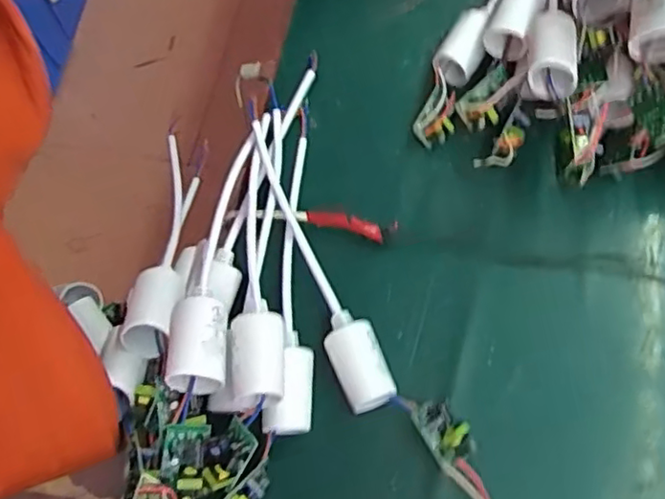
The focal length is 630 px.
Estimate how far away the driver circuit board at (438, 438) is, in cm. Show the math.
Edges: (419, 402), (453, 463)
Physical size ≈ 3.8 cm
Size in the image = √((453 − 419)² + (463 − 402)²) = 70 px
Depth = focal length × physical size / size in the image = 630 × 3.8 / 70 = 34.2 cm
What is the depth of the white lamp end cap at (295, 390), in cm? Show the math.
Edges: (290, 345), (287, 435)
Physical size ≈ 4.9 cm
Size in the image = √((290 − 287)² + (435 − 345)²) = 90 px
Depth = focal length × physical size / size in the image = 630 × 4.9 / 90 = 34.3 cm
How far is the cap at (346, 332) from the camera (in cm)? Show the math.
Edges: (256, 118), (374, 408)
Physical size ≈ 18.6 cm
Size in the image = √((374 − 256)² + (408 − 118)²) = 313 px
Depth = focal length × physical size / size in the image = 630 × 18.6 / 313 = 37.4 cm
